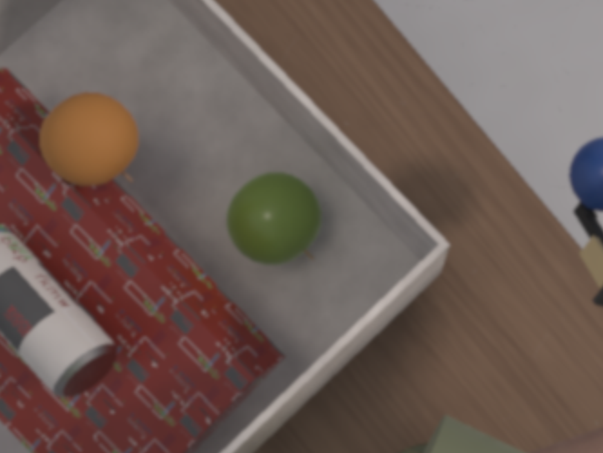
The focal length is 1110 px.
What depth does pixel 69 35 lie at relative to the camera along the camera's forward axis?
3.316 feet

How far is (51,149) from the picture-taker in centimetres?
82.4

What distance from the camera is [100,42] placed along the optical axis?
1.007m

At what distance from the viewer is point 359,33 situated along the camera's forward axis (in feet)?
3.252

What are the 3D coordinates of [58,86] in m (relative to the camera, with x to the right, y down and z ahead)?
(-0.203, -0.119, 1.006)

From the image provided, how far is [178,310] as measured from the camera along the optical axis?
2.746 ft

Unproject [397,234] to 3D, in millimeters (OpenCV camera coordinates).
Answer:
(81, 7, 944)

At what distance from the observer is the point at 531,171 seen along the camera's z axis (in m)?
1.791

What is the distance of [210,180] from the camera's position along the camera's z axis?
0.983 meters

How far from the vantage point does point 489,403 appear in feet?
3.080

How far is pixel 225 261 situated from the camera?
0.973 metres

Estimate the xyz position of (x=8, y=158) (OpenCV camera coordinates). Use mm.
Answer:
(-212, -49, 870)
